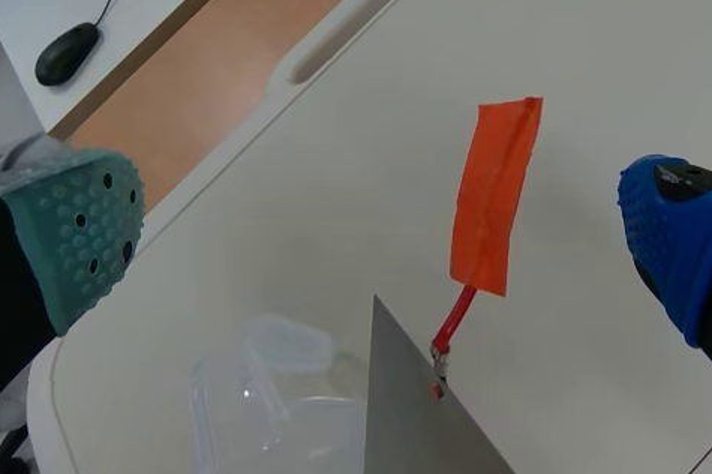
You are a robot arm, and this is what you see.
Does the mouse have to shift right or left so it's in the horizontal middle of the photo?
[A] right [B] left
A
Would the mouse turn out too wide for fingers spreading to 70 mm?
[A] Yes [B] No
B
